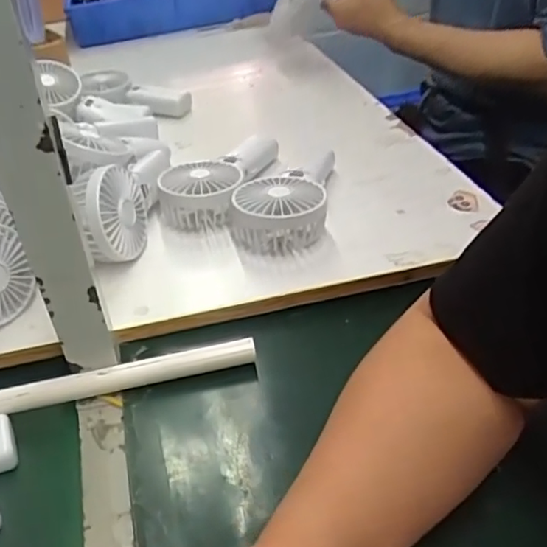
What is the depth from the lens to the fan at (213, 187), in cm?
63.5
